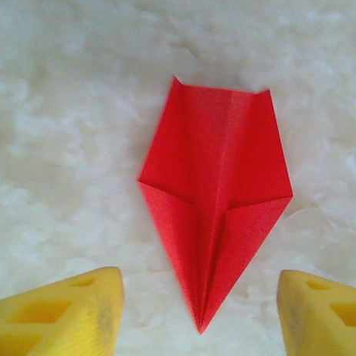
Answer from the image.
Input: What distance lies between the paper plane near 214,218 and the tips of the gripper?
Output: 0.132 meters
